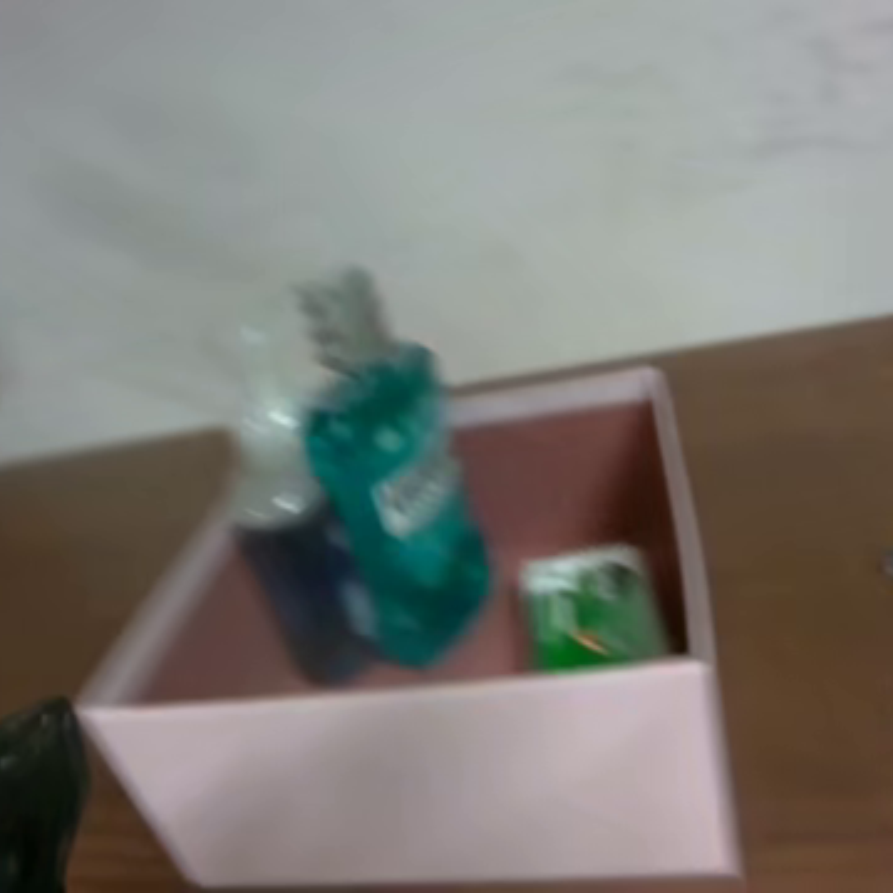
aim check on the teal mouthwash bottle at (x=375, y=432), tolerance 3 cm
no
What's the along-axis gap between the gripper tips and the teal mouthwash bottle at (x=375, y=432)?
approximately 22 cm
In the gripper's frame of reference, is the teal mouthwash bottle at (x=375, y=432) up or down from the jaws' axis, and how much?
down 6 cm
